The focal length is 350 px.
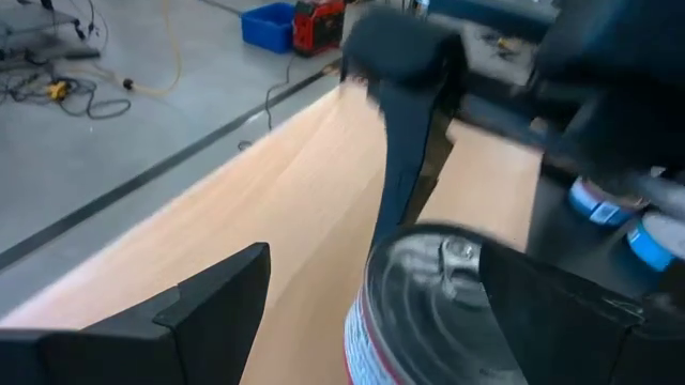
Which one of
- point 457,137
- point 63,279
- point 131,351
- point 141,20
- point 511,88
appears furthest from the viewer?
point 141,20

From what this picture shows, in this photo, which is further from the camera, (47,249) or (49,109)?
(49,109)

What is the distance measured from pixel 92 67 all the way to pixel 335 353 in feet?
9.075

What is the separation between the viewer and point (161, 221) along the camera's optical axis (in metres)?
0.188

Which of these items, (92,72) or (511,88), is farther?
(92,72)

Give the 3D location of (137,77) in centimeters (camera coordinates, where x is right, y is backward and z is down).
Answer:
(-133.3, -220.2, -76.0)

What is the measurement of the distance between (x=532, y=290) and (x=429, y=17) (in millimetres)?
91

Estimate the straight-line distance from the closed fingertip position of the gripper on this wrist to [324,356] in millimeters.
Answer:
66

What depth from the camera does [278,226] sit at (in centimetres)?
19.7

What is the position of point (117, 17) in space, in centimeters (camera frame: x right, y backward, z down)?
(-186.3, -279.8, -145.6)

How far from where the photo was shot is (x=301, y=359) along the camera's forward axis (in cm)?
14.5

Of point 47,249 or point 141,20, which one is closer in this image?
point 47,249

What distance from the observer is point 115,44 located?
2.472 meters

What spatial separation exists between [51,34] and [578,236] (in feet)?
10.849

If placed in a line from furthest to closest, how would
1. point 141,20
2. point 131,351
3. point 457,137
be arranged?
point 141,20
point 457,137
point 131,351

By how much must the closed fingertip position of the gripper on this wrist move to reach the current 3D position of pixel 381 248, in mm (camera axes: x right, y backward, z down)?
(2, -12, -1)

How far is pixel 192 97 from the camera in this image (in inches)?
83.48

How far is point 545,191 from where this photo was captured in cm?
51.0

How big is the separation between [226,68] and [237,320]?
266.5 cm

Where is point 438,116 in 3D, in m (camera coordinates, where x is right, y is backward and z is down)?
(0.034, -0.126, -0.029)

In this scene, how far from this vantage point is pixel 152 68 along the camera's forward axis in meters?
2.307

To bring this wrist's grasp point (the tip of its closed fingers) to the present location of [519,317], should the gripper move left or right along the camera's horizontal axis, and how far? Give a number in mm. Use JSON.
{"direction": "right", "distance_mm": 33}

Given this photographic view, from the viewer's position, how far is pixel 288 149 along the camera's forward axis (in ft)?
0.827

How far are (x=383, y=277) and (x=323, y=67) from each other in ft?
9.027

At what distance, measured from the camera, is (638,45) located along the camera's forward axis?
9.0 cm

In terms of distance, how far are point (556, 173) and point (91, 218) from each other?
158.6 cm

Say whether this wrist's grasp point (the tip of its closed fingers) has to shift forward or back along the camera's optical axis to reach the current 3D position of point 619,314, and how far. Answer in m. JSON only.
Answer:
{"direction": "back", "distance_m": 0.048}
